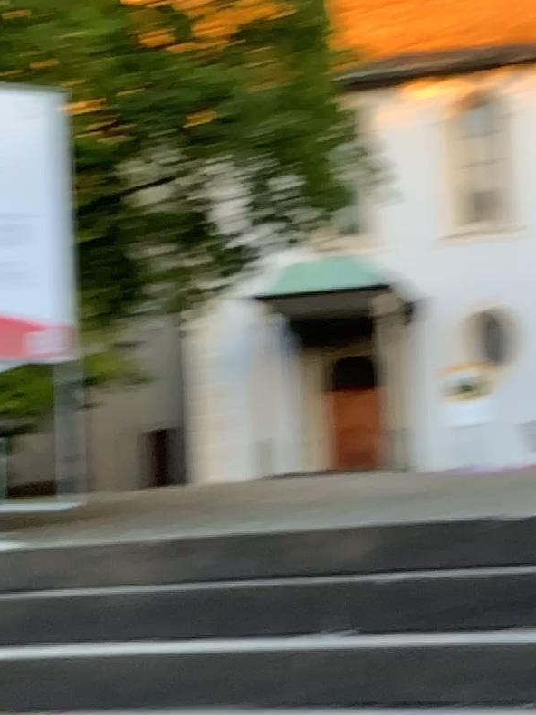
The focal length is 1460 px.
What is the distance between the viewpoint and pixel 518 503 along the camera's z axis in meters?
4.18

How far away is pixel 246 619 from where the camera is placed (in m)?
3.82

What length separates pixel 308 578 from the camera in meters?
3.94

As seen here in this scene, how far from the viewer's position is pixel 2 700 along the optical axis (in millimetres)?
3841

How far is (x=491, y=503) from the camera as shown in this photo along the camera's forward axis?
4247 mm
